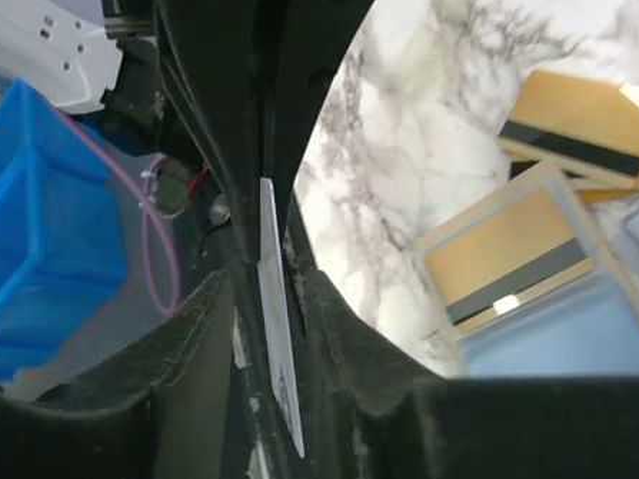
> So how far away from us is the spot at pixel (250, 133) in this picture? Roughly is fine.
0.16 m
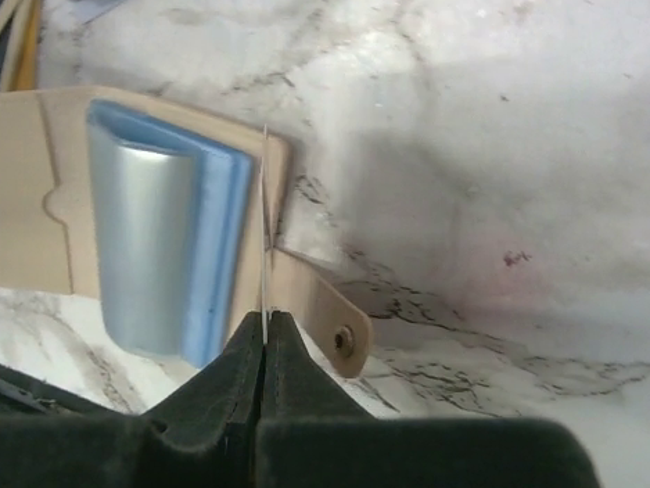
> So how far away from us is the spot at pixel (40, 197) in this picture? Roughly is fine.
0.21 m
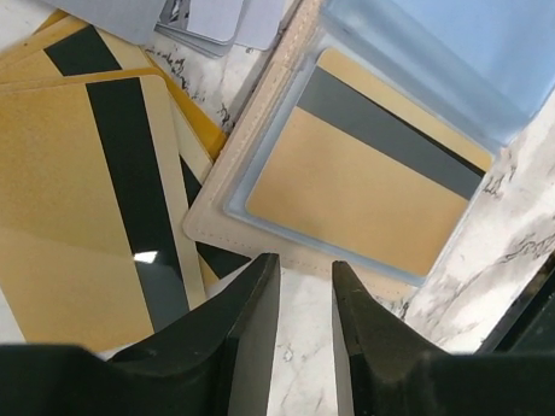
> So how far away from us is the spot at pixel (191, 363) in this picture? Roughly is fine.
0.07 m
